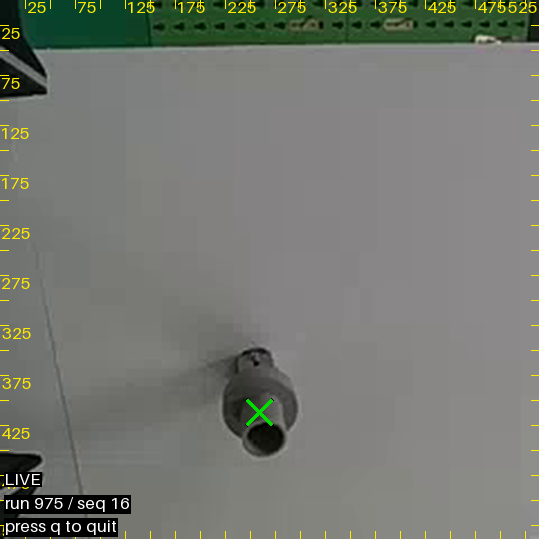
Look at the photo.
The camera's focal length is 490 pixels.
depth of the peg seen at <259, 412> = 39 cm
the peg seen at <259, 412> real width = 6 cm
